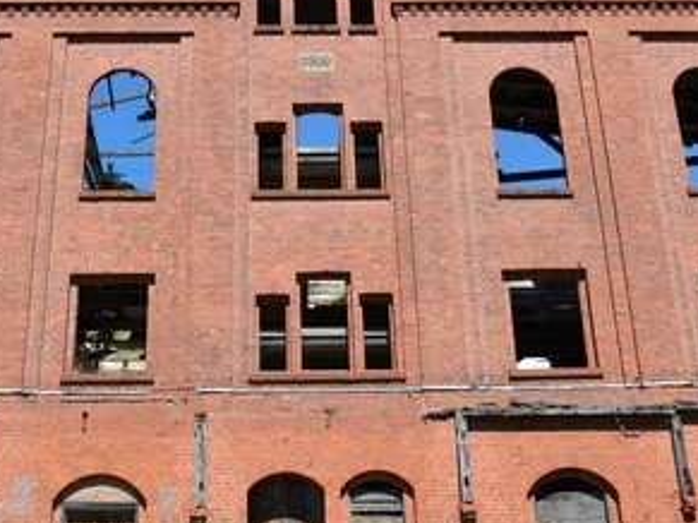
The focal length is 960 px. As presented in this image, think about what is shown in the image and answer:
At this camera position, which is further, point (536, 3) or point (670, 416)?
point (536, 3)

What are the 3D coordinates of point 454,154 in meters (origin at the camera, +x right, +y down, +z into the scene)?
(1.95, -2.00, 18.12)

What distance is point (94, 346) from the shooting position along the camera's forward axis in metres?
21.2

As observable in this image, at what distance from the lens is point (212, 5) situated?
61.9 feet

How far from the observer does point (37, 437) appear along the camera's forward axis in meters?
15.7

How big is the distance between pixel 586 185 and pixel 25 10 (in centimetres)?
1137

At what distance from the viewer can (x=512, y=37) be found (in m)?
19.3

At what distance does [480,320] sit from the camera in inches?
670

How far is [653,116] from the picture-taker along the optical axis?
18.9 meters

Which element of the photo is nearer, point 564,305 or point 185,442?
point 185,442

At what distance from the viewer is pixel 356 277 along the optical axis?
56.5 ft

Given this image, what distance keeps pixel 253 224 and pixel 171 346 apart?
2717 millimetres

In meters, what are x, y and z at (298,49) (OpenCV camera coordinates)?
(-1.00, -4.18, 18.83)

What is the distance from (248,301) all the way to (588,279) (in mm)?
6111

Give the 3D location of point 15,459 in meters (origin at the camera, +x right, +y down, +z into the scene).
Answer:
(-5.50, 3.26, 15.52)

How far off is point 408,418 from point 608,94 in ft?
24.7

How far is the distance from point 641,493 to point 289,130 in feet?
29.1

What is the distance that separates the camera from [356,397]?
16324 mm

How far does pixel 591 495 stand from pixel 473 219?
5160mm

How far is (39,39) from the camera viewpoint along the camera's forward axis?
18.4 metres
